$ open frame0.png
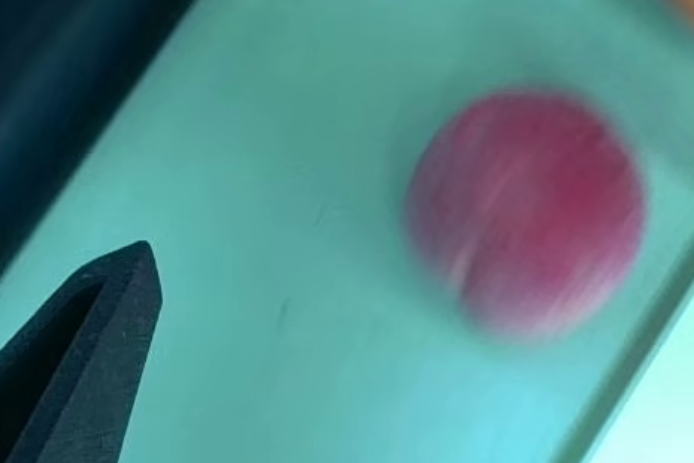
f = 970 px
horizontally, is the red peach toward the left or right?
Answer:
right
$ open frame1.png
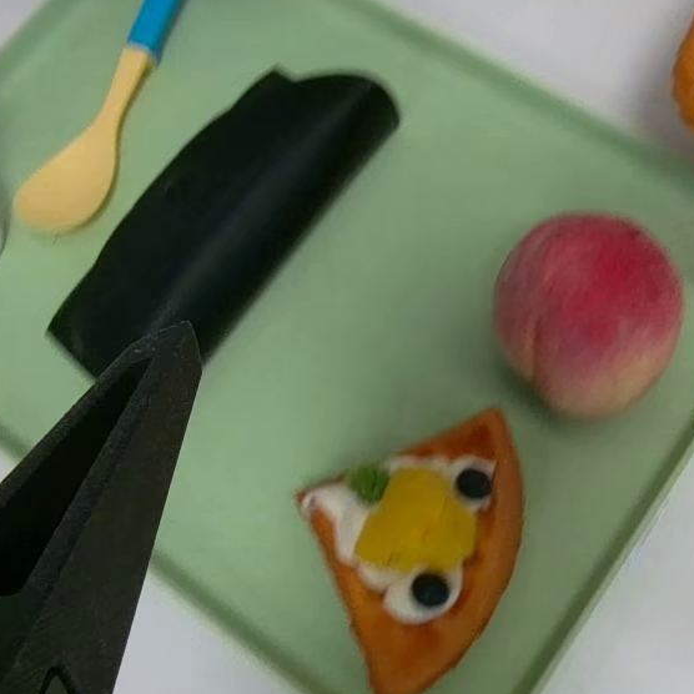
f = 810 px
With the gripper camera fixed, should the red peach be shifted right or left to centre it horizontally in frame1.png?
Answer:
left
